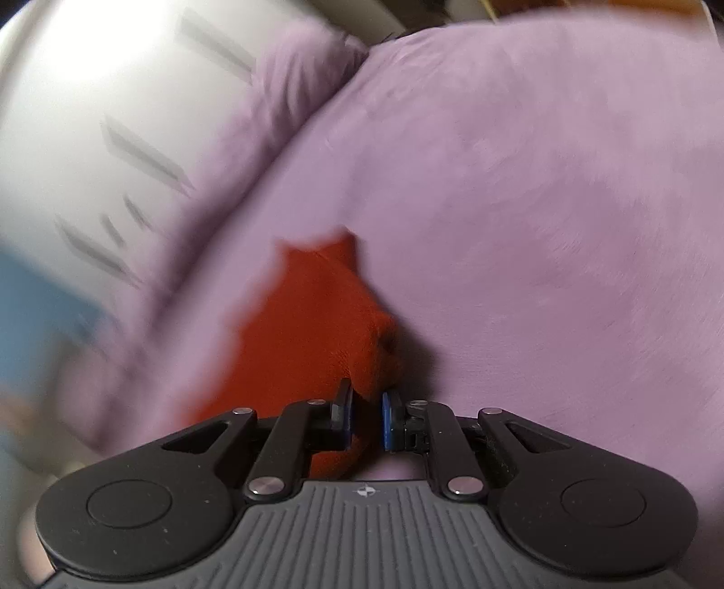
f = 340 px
Is the spot at (210, 332) nearer the camera than the spot at (620, 123), or is it the reverse?
Options: the spot at (620, 123) | the spot at (210, 332)
the spot at (620, 123)
Find the real distance, not the image one, between the spot at (522, 131) and the spot at (211, 120).
Options: 99.3 centimetres | 199.3 centimetres
199.3 centimetres
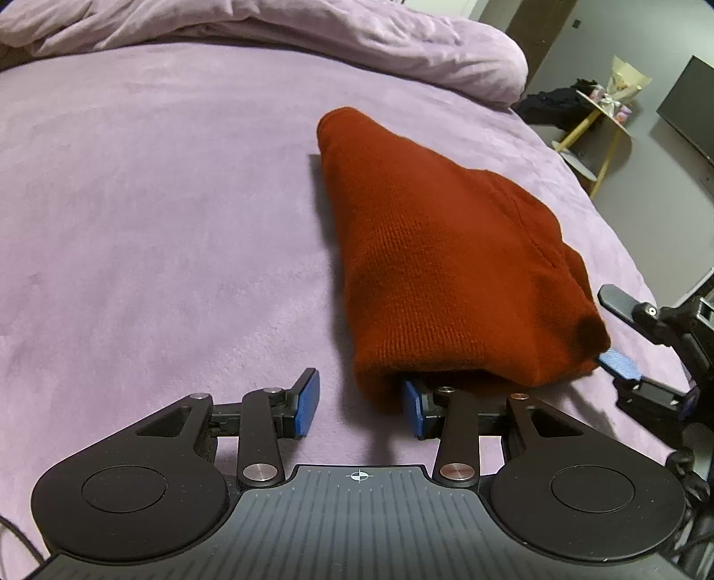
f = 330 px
Is the spot at (513, 271) nearer the camera than the spot at (487, 342), or is it the reverse?
Options: the spot at (513, 271) | the spot at (487, 342)
the spot at (487, 342)
Find the real distance, not the image one, between the spot at (398, 263) and the spot at (487, 342).
Options: 5.1 centimetres | 0.5 centimetres | 2.4 centimetres | 1.1 centimetres
5.1 centimetres
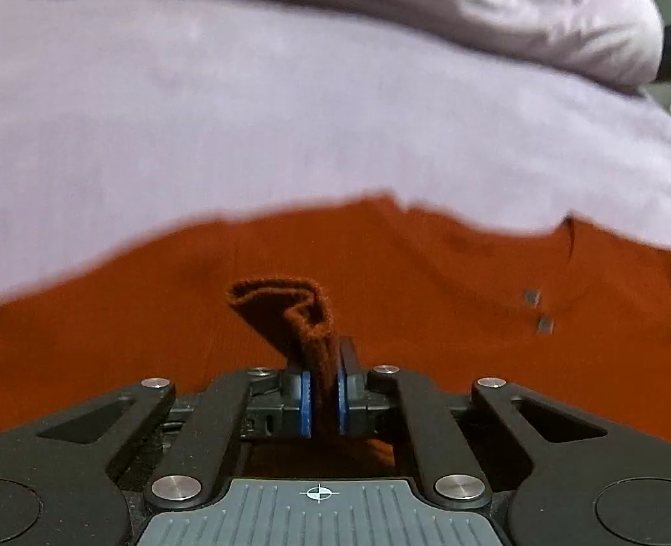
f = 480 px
Is the spot at (511, 160) nearer the camera than the spot at (668, 152), or is it the reverse?
Options: the spot at (668, 152) | the spot at (511, 160)
the spot at (511, 160)
Find the real distance, not the image one, between the spot at (410, 429) and the spot at (511, 160).
Options: 72.8 centimetres | 19.9 centimetres | 38.1 centimetres
38.1 centimetres
